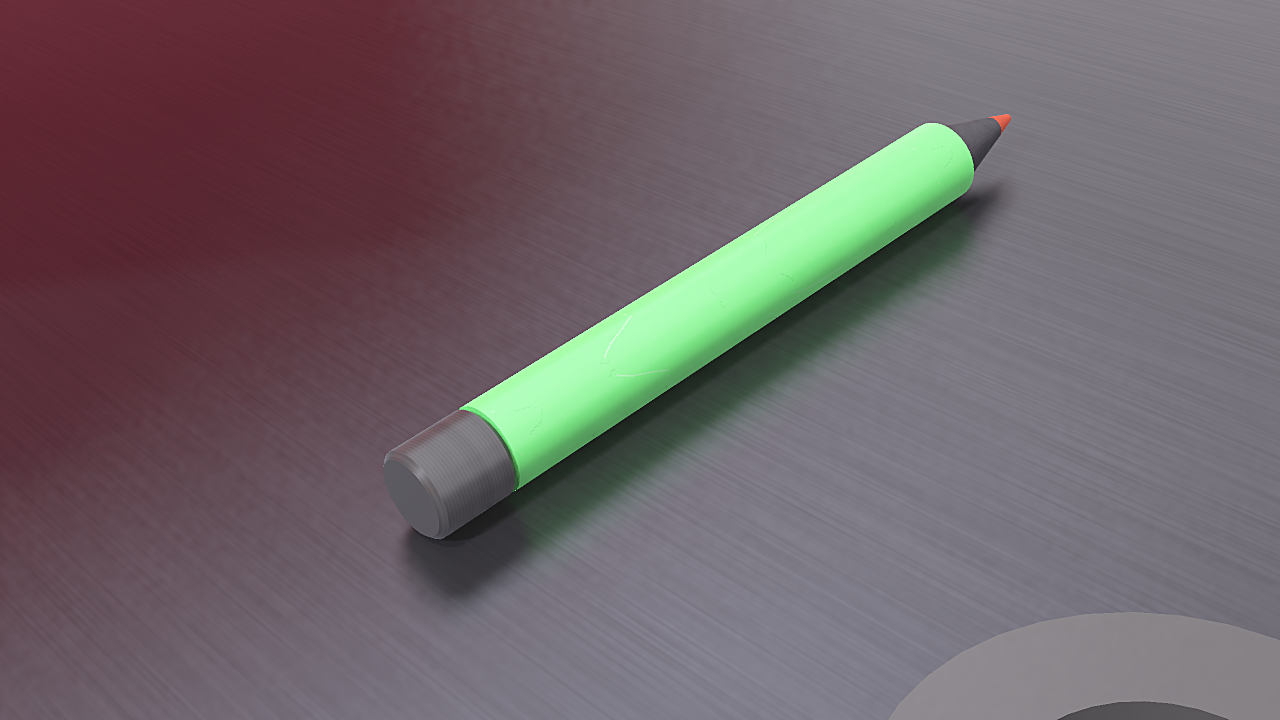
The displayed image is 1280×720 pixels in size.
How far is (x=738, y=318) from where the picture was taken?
267 mm

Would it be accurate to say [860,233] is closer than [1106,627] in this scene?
No

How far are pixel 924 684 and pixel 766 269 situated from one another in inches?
4.07

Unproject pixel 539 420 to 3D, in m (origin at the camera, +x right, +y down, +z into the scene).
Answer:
(-0.015, 0.009, 0.244)

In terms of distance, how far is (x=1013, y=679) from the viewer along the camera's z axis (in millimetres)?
180

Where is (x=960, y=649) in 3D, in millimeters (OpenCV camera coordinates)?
(41, 37, 211)

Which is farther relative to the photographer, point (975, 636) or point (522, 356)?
point (522, 356)

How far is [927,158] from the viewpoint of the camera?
0.294 m

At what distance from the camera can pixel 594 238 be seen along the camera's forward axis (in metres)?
0.312

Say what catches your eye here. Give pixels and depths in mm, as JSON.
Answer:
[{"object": "marker", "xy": [677, 328], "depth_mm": 260}]

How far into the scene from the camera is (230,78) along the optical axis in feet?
1.313

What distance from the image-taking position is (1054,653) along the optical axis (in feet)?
0.600

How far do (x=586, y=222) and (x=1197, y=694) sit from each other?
17.1cm

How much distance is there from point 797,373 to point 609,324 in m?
0.033

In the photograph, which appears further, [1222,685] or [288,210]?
[288,210]

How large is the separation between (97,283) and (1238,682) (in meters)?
0.230

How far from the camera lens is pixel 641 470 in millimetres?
251

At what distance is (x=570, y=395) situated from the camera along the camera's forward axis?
24.8 centimetres
